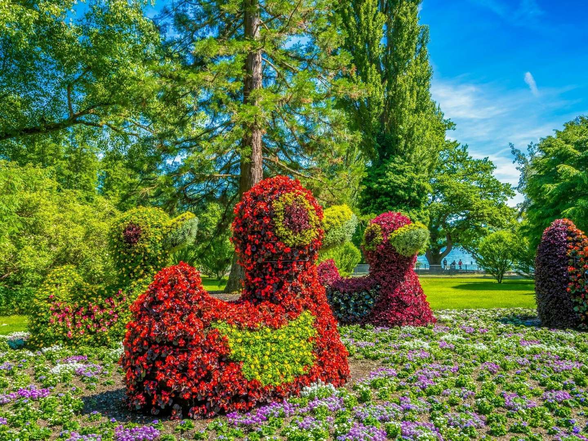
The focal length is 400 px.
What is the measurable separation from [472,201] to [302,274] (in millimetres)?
35006

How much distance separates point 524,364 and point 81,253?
1352cm

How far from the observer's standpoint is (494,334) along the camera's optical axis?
8.69 m

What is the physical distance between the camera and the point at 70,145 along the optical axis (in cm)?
2292

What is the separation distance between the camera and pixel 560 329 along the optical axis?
916 cm

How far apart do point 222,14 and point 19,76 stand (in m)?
9.08

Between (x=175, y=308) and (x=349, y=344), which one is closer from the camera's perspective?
(x=175, y=308)

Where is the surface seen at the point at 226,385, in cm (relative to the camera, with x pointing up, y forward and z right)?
(-175, 428, -71)

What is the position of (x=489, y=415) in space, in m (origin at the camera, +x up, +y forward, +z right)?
(-2.15, 4.44, 2.16)

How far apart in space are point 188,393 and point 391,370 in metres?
3.13

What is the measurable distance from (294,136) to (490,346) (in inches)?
368

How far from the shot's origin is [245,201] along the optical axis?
17.6 ft

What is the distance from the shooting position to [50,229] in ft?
46.4

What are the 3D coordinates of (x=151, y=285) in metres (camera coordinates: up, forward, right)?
(-0.72, 4.48, -1.59)

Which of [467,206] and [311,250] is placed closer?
[311,250]

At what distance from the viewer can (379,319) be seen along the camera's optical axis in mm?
9164

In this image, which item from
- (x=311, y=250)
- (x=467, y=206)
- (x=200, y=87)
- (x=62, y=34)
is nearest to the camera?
(x=311, y=250)

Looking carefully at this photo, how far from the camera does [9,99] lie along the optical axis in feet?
54.1

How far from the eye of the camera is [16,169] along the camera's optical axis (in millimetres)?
14320

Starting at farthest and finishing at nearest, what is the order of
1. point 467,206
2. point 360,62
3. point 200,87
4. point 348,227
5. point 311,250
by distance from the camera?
1. point 467,206
2. point 360,62
3. point 200,87
4. point 348,227
5. point 311,250

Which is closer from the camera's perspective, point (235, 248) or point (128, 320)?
point (235, 248)

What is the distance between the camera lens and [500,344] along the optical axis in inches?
302

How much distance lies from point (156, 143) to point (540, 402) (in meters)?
12.9
